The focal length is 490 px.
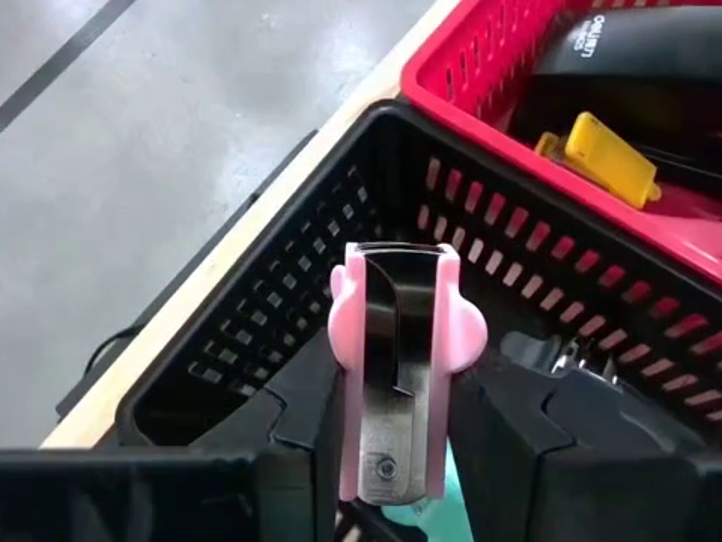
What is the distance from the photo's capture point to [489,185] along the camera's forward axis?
12.9 cm

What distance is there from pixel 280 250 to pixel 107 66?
1.43m

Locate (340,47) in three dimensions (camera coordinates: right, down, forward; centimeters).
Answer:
(-5.0, -54.3, 118.7)

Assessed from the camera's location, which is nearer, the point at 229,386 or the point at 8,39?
the point at 229,386

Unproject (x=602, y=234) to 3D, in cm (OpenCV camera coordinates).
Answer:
(5.8, -0.9, 11.8)

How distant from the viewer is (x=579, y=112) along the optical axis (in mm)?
157

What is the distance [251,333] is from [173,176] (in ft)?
3.67

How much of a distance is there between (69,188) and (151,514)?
1.36 m

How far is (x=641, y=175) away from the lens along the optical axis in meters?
0.15

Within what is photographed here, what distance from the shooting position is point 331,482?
0.08 m

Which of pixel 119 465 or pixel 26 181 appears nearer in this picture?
pixel 119 465

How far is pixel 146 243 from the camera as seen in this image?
1.10 meters

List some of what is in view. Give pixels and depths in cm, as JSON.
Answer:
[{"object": "black basket", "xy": [315, 226], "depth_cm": 13.1}, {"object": "pink remover", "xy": [396, 362], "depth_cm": 9.3}]

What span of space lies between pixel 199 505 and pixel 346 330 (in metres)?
0.06

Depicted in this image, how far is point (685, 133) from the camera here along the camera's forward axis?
0.15 meters

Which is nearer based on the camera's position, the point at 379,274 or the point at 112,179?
the point at 379,274

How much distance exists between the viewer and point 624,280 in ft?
0.41

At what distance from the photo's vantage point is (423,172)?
14.2 cm
